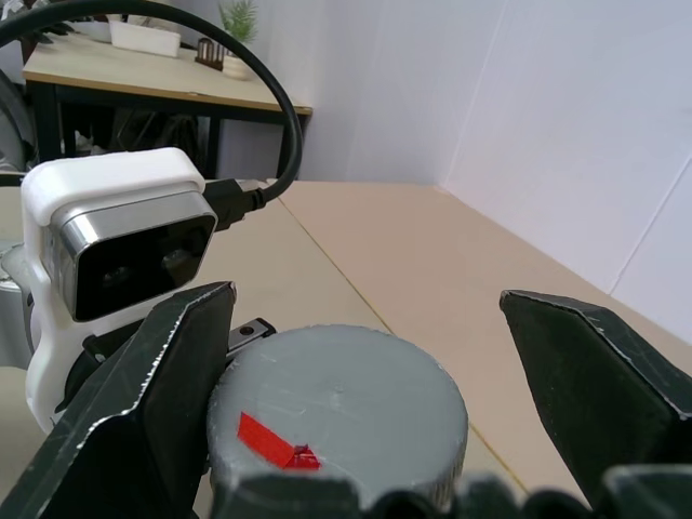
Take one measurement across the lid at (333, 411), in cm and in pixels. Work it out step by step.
True size: about 4.7 cm
Edges: (214, 392), (467, 433)
Size in pixels = sqrt((467 - 214)^2 + (433 - 392)^2) = 256 px
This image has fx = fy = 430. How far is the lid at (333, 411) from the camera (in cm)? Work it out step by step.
Depth = focal length * true size / size in pixels = 430 * 4.7 / 256 = 7.9 cm
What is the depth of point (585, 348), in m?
0.072
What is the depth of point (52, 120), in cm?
99.1
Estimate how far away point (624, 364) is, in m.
0.064
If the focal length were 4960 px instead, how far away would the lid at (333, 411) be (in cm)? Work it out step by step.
Depth = focal length * true size / size in pixels = 4960 * 4.7 / 256 = 91.1 cm
